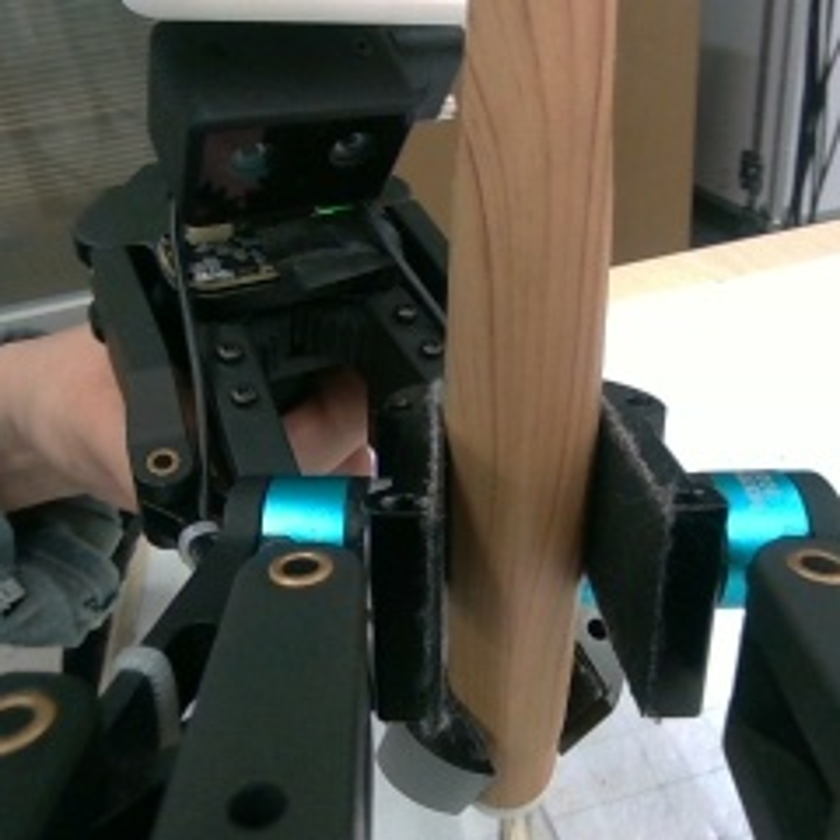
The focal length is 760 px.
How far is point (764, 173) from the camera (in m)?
1.95
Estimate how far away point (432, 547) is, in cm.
7.4
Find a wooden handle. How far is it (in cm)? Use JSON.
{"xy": [533, 183], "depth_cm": 7.4}
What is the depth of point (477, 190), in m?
0.08
